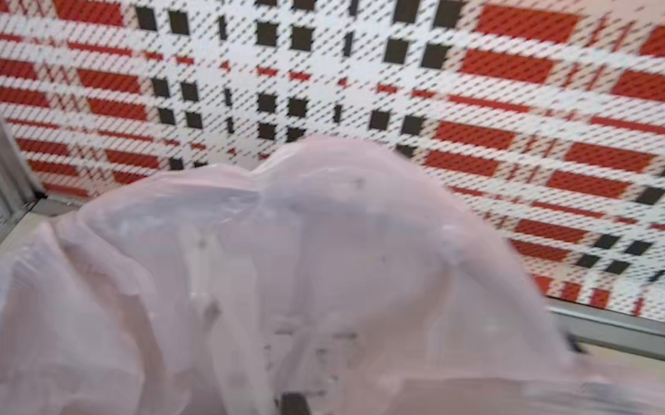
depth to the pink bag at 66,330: 5 inches
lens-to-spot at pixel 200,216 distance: 6 inches
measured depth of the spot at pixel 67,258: 5 inches
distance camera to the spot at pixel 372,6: 12 inches
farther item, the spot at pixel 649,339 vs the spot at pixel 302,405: The spot at pixel 649,339
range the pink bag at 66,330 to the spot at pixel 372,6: 11 inches
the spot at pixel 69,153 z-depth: 18 inches
